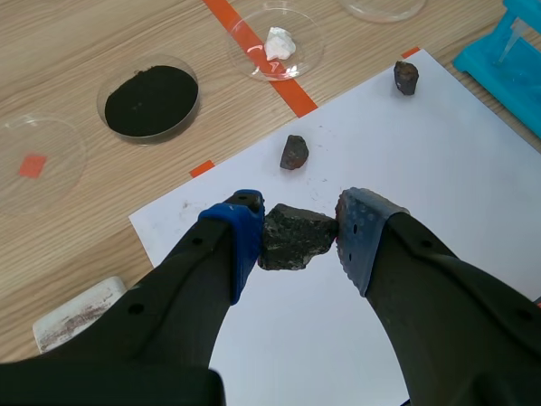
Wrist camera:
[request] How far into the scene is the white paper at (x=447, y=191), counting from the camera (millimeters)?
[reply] It's roughly 276 millimeters from the lens.
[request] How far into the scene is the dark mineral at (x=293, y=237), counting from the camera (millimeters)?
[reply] It's roughly 140 millimeters from the lens.
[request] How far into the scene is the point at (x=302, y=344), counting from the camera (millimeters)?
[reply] It's roughly 236 millimeters from the lens.
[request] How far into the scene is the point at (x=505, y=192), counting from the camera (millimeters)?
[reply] It's roughly 274 millimeters from the lens.
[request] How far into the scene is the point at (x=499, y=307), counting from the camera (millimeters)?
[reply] It's roughly 73 millimeters from the lens.
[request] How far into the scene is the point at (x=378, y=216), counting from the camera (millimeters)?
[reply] It's roughly 114 millimeters from the lens.
